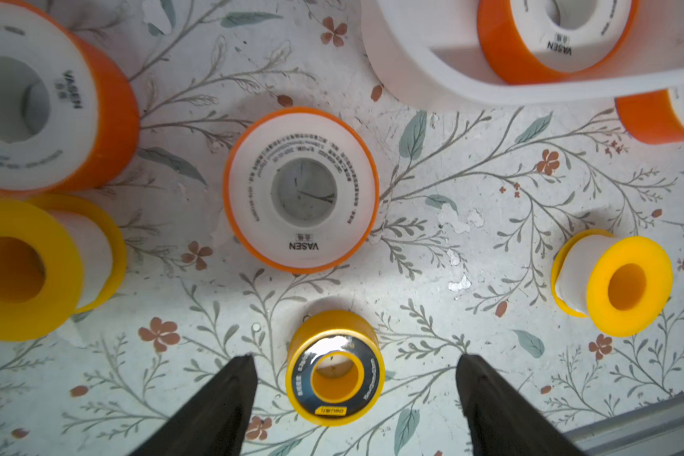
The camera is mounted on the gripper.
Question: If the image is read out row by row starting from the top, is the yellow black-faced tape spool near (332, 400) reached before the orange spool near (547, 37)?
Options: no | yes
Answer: no

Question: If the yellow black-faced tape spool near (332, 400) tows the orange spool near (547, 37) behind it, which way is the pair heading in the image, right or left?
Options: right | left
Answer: left

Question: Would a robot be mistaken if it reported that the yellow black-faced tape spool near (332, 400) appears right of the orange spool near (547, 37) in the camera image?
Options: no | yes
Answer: yes

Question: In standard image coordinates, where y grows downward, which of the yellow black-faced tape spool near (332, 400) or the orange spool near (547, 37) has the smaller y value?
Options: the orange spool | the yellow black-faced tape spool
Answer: the orange spool

